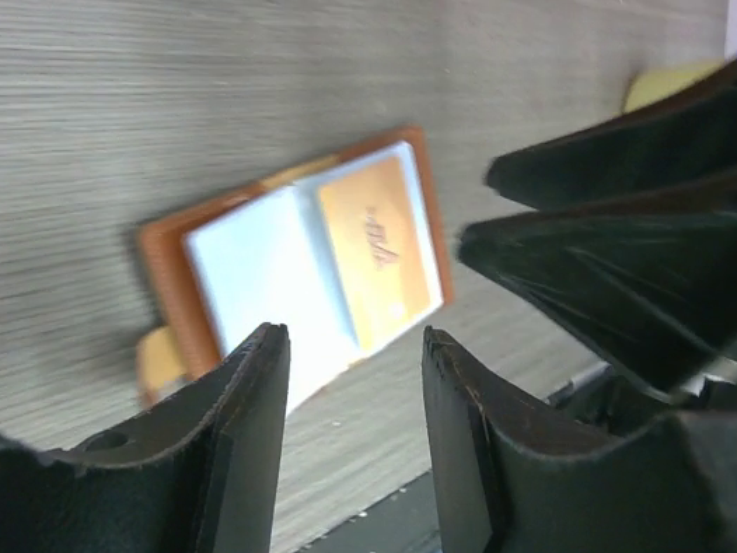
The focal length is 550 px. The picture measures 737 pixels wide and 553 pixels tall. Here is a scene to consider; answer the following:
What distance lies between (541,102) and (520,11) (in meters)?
0.059

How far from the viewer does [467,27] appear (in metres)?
0.309

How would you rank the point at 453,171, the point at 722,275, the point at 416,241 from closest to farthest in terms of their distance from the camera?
the point at 722,275
the point at 416,241
the point at 453,171

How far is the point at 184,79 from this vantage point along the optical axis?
0.210m

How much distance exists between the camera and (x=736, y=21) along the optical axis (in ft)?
1.896

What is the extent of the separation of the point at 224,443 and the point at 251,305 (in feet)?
0.509

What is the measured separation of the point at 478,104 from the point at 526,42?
6.3cm

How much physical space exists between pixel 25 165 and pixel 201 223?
0.199 feet

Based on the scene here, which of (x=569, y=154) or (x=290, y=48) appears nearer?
(x=569, y=154)

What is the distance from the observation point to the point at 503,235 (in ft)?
0.553

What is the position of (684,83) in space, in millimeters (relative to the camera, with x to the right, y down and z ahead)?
(235, -144, 405)

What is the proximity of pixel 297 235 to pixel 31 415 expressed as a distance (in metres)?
0.120

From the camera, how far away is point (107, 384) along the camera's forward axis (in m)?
0.205

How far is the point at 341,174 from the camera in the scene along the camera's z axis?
0.252 meters

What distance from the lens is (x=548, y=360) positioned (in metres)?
0.413

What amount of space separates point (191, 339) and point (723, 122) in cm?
20.2

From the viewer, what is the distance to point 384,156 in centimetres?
26.7

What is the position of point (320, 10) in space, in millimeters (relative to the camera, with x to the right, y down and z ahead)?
(-22, -120, 245)

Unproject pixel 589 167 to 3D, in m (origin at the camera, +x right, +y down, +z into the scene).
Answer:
(0.080, -0.040, 0.200)

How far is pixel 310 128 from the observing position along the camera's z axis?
9.83 inches

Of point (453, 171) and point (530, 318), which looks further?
point (530, 318)

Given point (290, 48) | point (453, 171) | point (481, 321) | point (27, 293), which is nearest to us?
point (27, 293)
